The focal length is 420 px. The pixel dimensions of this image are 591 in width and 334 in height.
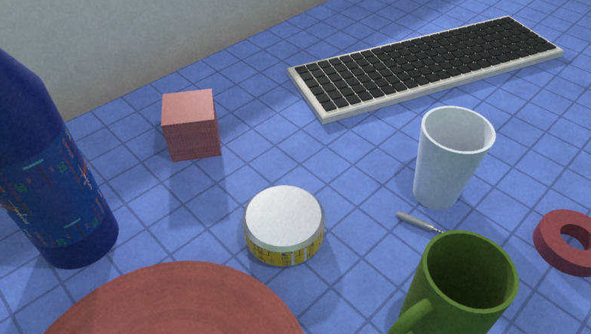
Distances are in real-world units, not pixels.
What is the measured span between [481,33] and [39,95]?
0.66 m

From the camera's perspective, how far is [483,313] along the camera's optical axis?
0.29 meters

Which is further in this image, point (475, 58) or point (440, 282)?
point (475, 58)

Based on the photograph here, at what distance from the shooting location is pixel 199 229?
0.46 metres

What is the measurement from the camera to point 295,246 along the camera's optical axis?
16.02 inches

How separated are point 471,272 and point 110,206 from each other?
0.38m

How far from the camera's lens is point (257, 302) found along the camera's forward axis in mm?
388

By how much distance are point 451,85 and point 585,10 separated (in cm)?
40.8

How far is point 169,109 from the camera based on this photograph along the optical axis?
508 mm

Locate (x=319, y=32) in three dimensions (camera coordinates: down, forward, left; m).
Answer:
(-0.239, 0.749, -0.042)

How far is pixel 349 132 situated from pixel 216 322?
299 millimetres

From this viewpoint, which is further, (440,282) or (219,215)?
(219,215)

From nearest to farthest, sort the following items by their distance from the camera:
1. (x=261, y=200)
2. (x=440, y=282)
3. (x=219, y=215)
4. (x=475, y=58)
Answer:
(x=440, y=282)
(x=261, y=200)
(x=219, y=215)
(x=475, y=58)

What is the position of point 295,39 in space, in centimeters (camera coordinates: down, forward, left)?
(-22.0, 73.2, -0.1)

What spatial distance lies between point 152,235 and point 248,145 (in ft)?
0.55

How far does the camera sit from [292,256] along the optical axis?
413mm

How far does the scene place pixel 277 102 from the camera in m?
0.61

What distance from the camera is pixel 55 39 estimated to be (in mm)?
569

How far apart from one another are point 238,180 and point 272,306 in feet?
0.57

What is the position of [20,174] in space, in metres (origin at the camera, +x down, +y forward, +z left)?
(0.006, 0.332, 0.213)

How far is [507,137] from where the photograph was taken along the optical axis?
560 mm

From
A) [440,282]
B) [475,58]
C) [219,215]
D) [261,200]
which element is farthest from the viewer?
[475,58]
